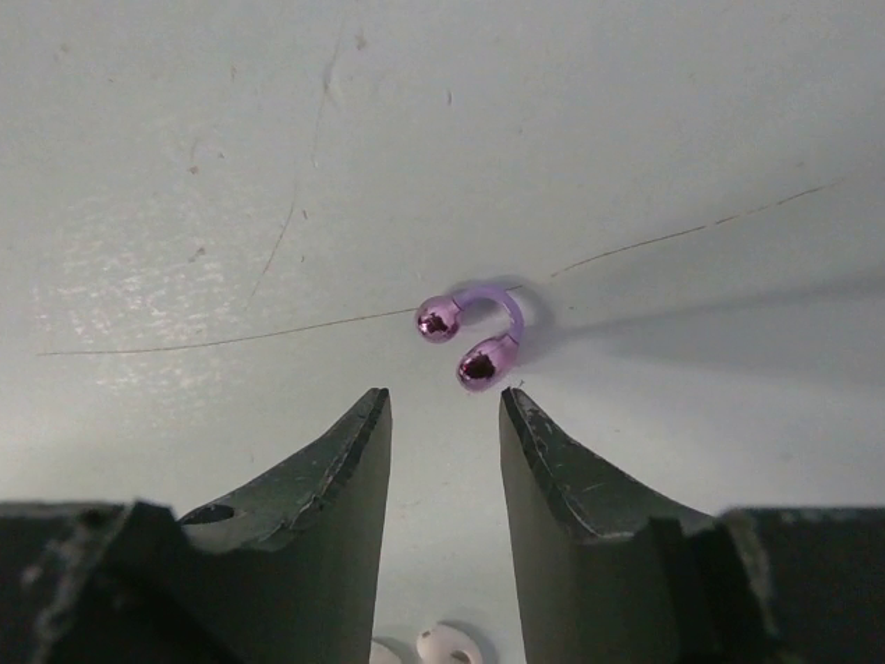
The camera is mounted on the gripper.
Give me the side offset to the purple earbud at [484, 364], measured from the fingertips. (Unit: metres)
right by 0.01 m
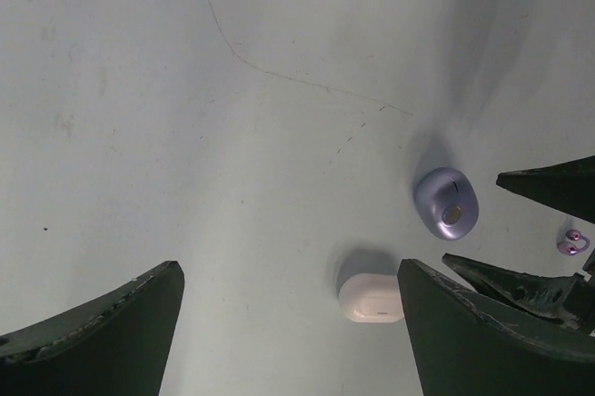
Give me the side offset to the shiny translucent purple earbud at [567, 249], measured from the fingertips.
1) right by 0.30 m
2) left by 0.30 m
1) right by 0.30 m
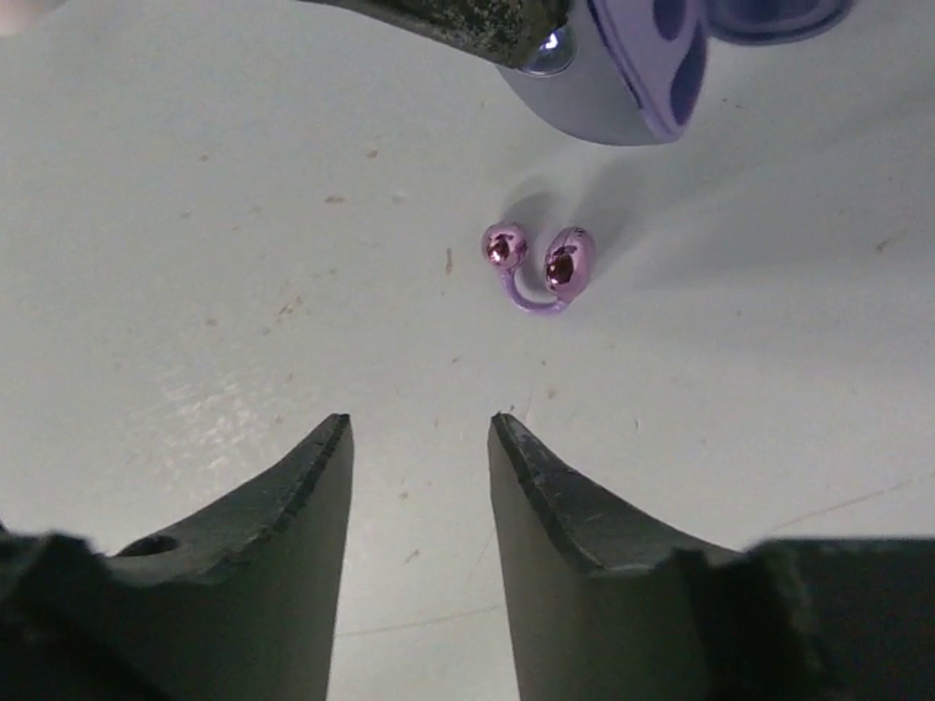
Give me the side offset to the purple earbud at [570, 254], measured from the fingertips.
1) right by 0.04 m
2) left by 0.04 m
1) right by 0.04 m
